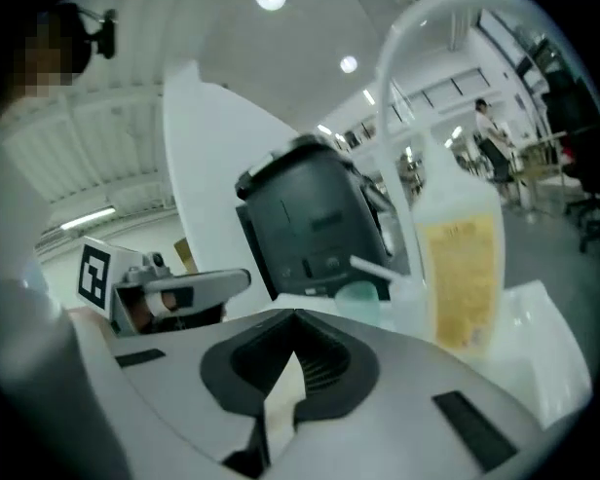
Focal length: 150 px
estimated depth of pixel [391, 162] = 13.6 cm
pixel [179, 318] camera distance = 11.5 cm
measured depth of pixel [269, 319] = 8.6 cm
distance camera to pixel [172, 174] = 49.2 cm
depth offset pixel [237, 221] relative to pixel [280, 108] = -322.9 cm
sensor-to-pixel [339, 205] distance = 51.6 cm
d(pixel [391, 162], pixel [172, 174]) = 77.7 cm
